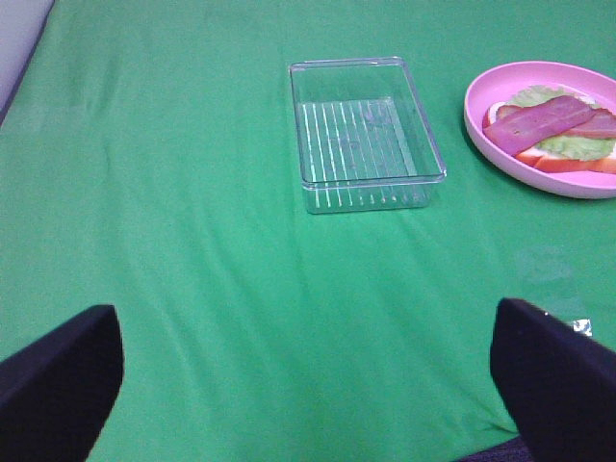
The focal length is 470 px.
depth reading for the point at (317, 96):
0.57 meters
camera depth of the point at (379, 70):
0.55 meters
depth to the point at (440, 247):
0.44 meters
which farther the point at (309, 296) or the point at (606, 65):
the point at (606, 65)
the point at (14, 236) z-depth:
0.44 meters
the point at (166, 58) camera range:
0.63 meters
